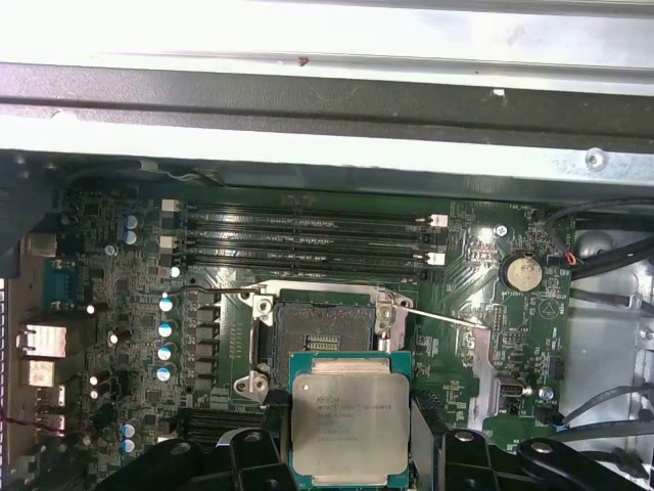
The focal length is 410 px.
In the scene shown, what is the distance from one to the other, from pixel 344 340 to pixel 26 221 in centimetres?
17.3

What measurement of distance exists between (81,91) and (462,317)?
216 millimetres

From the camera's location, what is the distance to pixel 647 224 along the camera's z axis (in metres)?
0.248

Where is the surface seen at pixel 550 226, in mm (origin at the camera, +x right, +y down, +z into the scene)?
(122, -13, 220)

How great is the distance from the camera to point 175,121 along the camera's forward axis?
0.088m

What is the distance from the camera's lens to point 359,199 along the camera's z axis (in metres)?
0.236

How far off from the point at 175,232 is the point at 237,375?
9.3 centimetres

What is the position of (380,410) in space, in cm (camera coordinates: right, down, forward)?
(1.9, 5.7, 14.2)

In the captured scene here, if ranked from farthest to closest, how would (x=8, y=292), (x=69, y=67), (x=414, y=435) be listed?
(x=8, y=292), (x=414, y=435), (x=69, y=67)

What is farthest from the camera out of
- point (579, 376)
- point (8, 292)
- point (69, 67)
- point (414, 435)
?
point (579, 376)

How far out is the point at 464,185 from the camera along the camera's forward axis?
0.201 meters

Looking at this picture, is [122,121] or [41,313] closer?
[122,121]

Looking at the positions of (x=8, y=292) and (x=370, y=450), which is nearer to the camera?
(x=370, y=450)

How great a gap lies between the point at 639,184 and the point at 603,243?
192mm

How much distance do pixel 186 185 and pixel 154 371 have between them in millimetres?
114

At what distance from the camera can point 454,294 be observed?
23.9cm

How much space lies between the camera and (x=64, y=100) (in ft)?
0.289

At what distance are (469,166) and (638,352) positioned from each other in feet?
0.809

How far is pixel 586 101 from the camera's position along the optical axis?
8.5 cm

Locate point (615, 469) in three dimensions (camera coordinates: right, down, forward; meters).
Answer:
(0.179, 0.135, 0.248)

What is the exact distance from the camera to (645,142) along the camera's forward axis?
0.086m

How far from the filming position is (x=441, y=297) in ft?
0.784

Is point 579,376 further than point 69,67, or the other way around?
point 579,376
